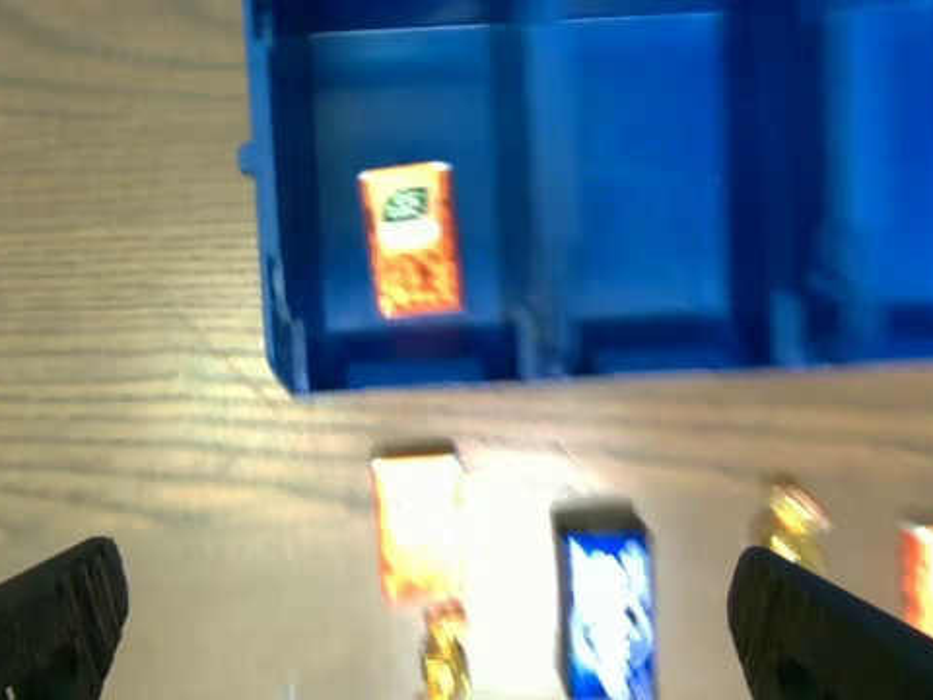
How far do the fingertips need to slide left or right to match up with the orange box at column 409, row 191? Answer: Should be 1.5 cm to the left.
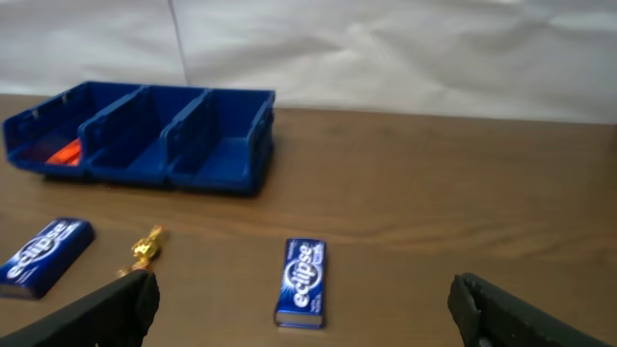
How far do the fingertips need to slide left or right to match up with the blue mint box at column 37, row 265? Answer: Should be 23.4 cm to the left.
